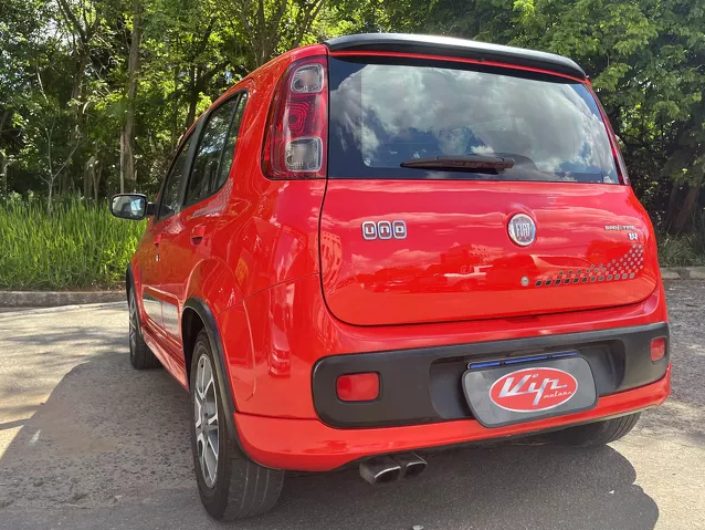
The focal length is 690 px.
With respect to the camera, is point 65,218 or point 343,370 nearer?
point 343,370

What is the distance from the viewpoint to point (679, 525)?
262cm

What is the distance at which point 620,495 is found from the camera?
288cm

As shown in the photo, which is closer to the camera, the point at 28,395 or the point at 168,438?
the point at 168,438

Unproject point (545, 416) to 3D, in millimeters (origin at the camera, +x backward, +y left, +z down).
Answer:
(-2450, -693, 544)

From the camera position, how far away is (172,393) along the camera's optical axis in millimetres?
4585

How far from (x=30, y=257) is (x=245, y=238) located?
827 centimetres

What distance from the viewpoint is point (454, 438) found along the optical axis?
2317 mm

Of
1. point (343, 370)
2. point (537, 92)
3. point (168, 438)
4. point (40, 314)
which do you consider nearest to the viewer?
point (343, 370)

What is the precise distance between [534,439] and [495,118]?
5.47 ft

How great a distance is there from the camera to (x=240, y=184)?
270 centimetres

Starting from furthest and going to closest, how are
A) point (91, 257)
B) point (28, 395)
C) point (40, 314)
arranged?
point (91, 257) → point (40, 314) → point (28, 395)

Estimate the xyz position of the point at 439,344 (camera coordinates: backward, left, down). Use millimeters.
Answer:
(-2308, -292, 268)

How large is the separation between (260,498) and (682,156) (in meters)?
11.6

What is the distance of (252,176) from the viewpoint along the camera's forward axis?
103 inches

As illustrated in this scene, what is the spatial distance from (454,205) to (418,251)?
0.74 ft

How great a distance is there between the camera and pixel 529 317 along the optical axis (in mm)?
2506

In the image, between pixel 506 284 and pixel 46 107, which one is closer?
pixel 506 284

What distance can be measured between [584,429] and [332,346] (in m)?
1.69

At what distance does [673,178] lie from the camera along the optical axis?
1188 centimetres

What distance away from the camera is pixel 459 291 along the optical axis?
7.76ft

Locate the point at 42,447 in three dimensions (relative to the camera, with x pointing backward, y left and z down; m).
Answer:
(-3.62, 1.60, 0.94)

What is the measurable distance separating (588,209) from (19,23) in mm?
21010
